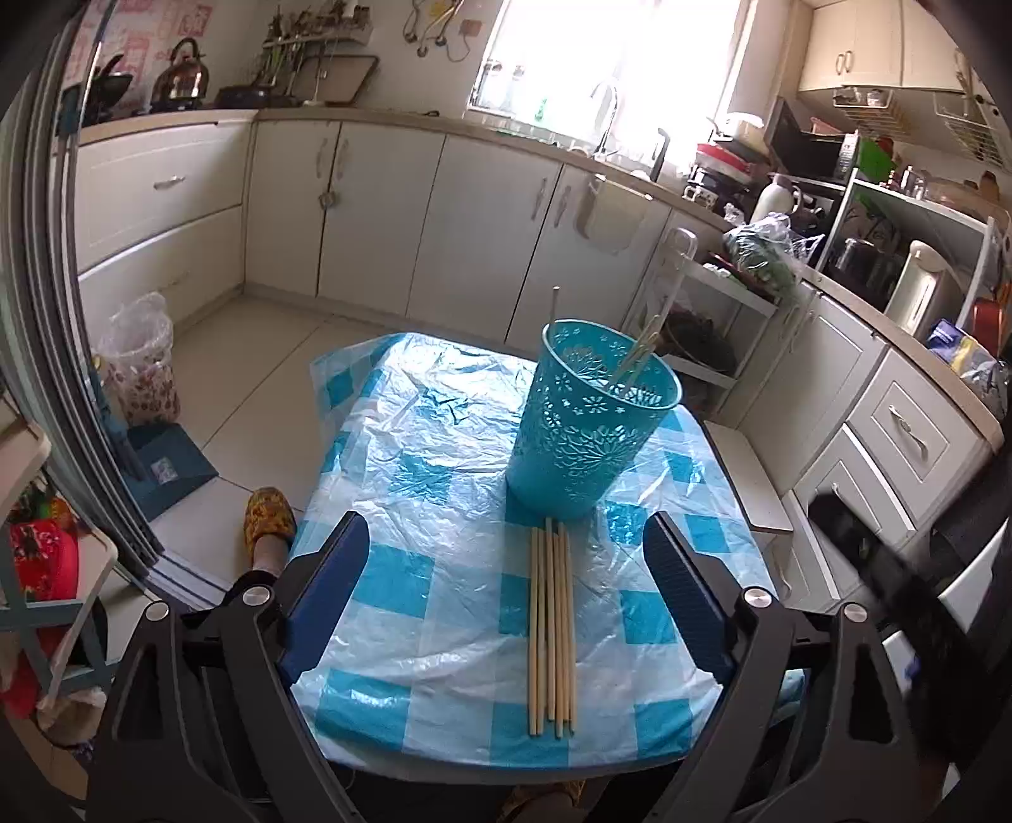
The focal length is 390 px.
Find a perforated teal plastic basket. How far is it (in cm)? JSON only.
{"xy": [585, 430], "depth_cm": 29.3}
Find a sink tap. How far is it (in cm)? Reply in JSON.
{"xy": [613, 84], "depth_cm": 118.1}
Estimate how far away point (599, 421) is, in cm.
28.3
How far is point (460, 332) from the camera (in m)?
1.375
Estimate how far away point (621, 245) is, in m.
1.035
